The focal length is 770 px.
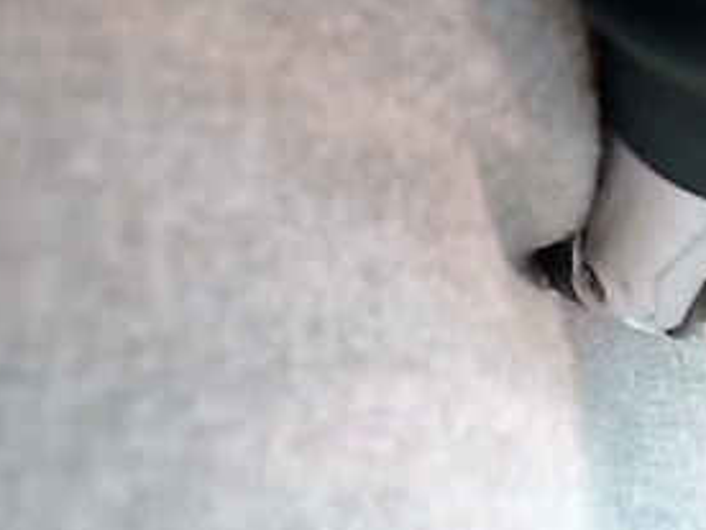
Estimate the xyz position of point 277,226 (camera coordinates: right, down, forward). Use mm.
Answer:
(-7, -4, 70)

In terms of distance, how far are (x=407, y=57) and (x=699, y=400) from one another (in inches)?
2.82

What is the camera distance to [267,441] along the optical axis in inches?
2.80

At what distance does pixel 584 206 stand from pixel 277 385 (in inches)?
1.43

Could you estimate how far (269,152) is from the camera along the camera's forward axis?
0.223 ft

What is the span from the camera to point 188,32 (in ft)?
0.203

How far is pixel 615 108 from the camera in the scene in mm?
68

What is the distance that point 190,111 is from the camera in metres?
0.063

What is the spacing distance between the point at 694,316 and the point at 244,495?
0.055 meters

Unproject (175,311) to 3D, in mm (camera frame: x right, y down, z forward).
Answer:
(-14, 3, 65)

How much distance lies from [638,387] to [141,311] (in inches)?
2.84

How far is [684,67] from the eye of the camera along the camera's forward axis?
61mm

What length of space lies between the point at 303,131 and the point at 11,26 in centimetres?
2.4

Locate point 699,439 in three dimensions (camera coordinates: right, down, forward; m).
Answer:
(0.050, 0.025, 0.110)

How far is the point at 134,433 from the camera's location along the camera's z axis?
0.211ft

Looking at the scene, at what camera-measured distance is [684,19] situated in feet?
0.193

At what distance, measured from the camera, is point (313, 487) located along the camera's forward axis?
74mm

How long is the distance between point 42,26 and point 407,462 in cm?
5.2
